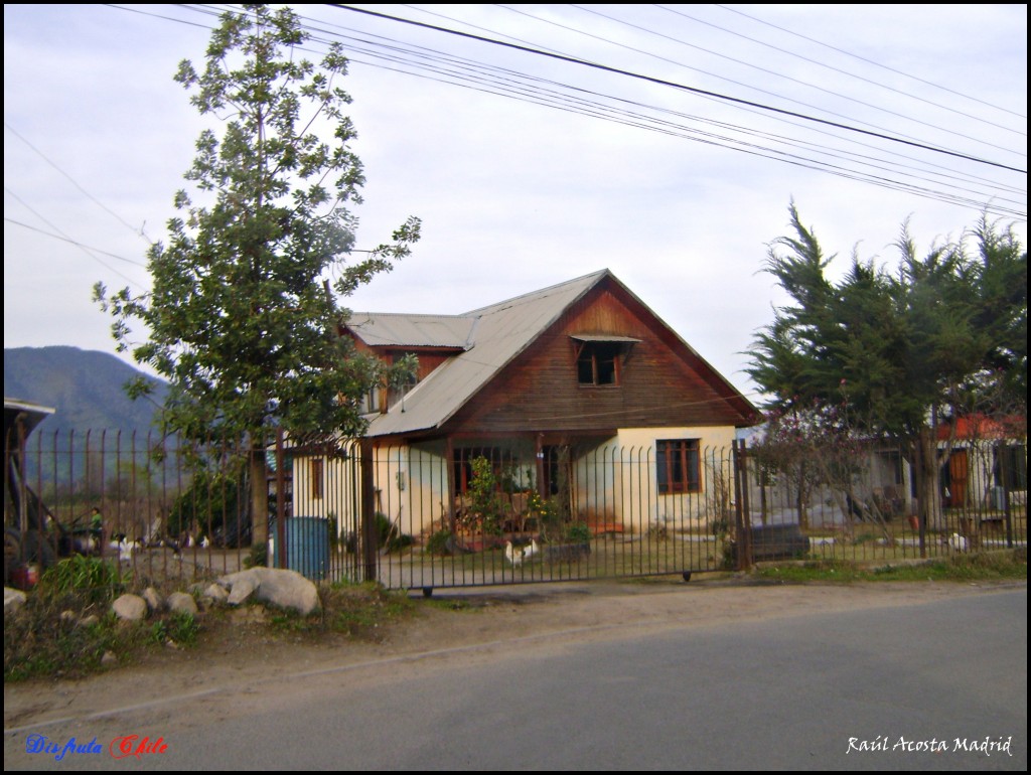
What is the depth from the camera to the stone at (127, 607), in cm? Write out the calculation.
Edges: (110, 607), (147, 607)
Physical span parallel to the image plane ≈ 33.1 cm
Span in the image = 147 - 110 = 37 px
Focal length ≈ 910 px
Distance = focal length * physical span / span in the image = 910 * 33.1 / 37 = 814.1 cm
